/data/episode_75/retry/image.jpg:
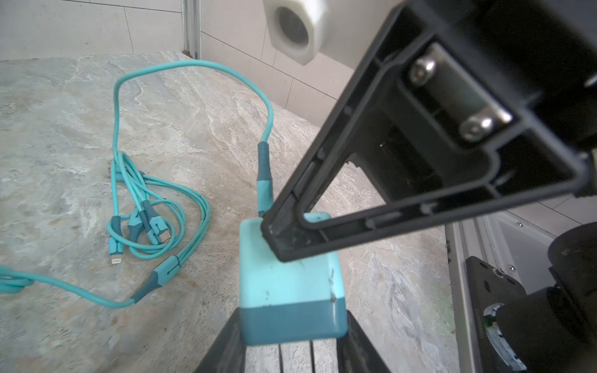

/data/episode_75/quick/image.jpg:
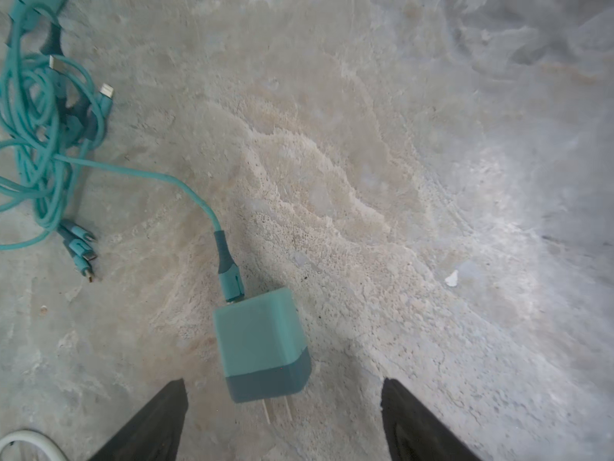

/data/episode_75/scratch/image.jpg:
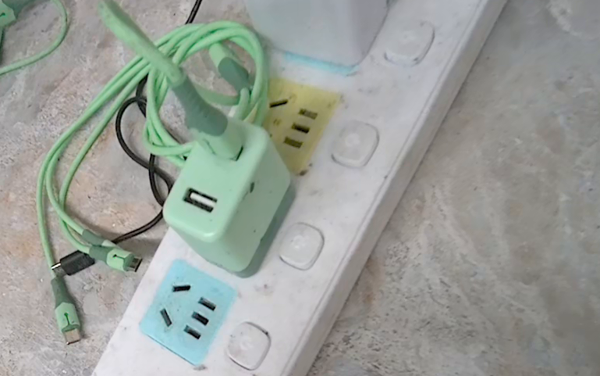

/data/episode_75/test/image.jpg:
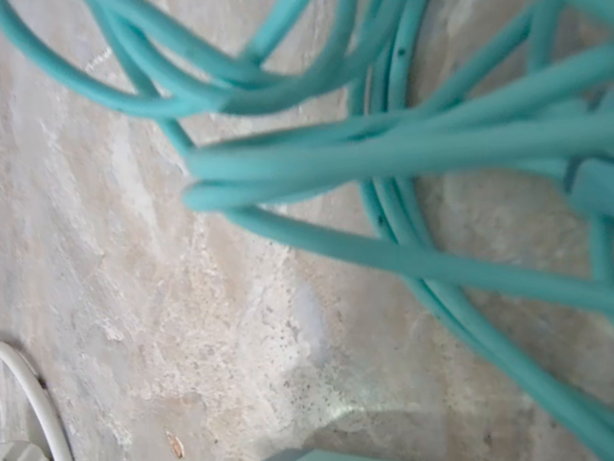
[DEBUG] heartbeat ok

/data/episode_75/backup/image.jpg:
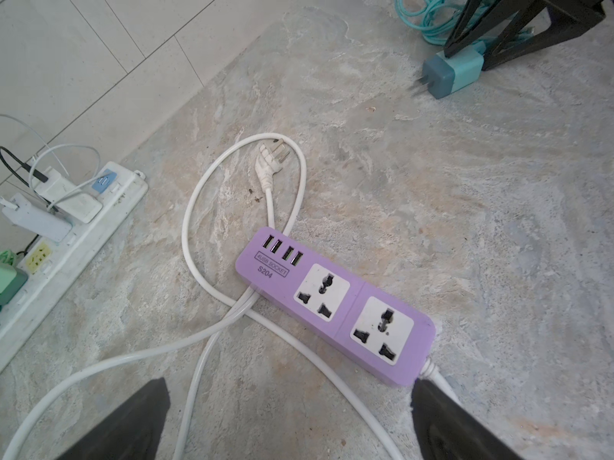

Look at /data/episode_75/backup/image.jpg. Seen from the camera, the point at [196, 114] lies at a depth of 43.2 cm.
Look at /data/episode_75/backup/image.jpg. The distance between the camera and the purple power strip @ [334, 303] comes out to 19.6 cm.
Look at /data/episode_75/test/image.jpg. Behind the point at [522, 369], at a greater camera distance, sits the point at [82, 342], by 14.4 cm.
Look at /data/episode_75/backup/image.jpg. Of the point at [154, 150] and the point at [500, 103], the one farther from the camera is the point at [154, 150].
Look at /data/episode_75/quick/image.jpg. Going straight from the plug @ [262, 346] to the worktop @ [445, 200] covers 11.0 cm.
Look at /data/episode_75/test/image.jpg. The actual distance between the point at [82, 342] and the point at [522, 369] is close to 19.7 cm.
